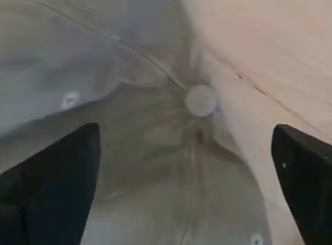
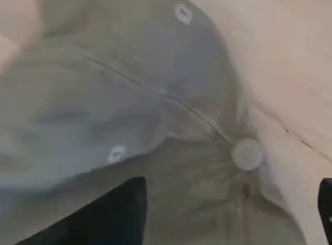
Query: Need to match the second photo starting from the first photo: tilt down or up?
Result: up
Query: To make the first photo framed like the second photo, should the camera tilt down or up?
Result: up
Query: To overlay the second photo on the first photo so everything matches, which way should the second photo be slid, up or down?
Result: up
